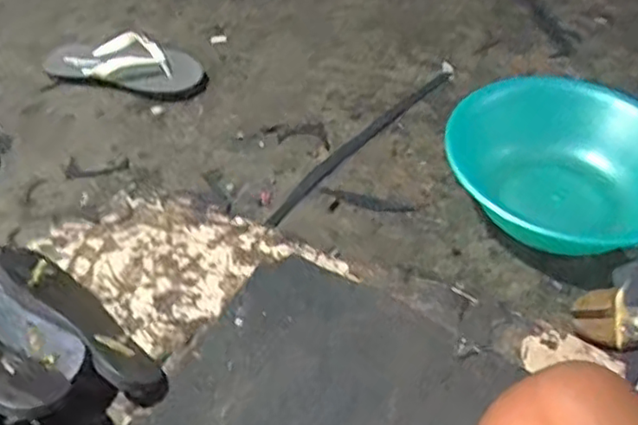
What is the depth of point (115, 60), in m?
1.006
